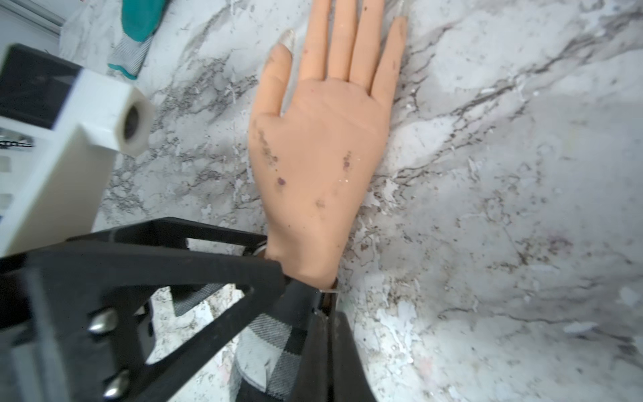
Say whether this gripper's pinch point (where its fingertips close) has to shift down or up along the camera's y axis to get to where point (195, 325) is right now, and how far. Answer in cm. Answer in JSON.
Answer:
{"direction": "down", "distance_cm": 6.2}

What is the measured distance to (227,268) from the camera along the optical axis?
9.1 cm

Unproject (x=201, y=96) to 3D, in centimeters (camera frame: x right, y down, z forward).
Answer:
(-13.2, -10.4, 24.4)

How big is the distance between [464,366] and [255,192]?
0.18m

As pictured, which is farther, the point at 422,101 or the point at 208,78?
the point at 208,78

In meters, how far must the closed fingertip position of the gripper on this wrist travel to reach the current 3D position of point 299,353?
0.02

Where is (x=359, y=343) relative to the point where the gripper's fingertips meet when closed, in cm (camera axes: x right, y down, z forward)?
(2.3, 3.6, 5.0)

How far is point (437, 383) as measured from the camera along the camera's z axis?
0.12 meters

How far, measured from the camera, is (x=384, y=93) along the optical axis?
0.13 metres

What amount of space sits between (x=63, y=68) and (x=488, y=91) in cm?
19.7

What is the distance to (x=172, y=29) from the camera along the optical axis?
0.926 feet

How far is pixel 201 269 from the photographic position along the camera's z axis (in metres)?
0.08

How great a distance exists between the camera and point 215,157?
22.4 centimetres

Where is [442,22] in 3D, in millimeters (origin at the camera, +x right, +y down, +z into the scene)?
(74, -103, 140)

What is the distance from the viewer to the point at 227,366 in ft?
0.63

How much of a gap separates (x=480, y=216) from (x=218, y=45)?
27.9cm

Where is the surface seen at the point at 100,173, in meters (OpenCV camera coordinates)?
(-0.103, -0.011, 0.104)

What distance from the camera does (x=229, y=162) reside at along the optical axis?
21.4 cm

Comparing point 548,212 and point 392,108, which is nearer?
point 548,212

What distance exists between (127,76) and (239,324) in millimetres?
364

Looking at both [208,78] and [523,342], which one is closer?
[523,342]

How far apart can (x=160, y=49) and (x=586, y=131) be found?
411mm

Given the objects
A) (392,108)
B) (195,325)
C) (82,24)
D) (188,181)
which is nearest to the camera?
(392,108)

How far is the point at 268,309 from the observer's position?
0.362 ft

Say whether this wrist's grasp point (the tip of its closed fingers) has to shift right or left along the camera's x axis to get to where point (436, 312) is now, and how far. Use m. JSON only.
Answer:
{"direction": "right", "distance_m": 0.064}

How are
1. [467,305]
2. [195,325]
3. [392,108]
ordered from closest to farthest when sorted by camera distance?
1. [467,305]
2. [392,108]
3. [195,325]

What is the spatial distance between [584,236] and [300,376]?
0.450 ft
